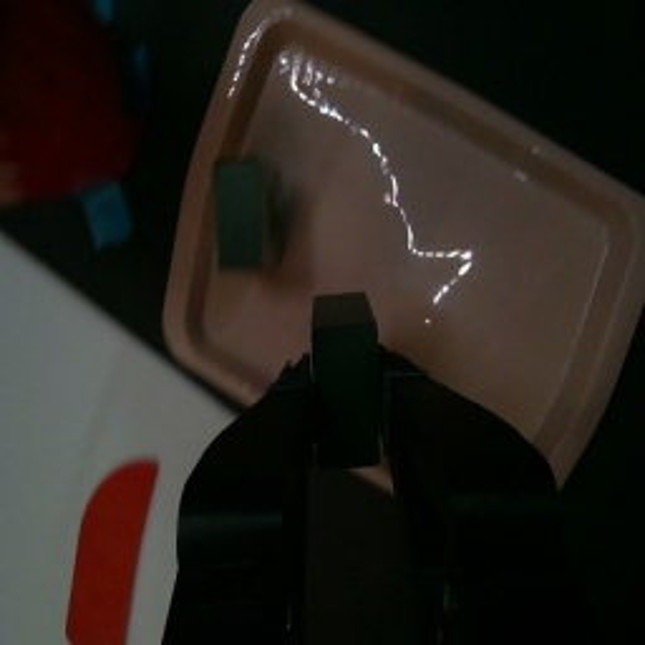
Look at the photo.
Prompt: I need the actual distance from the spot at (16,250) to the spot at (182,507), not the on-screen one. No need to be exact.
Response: 228 mm

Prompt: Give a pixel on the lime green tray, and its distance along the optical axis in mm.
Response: I can't see the lime green tray here.

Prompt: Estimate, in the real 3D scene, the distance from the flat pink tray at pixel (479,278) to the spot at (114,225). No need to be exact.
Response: 198 mm

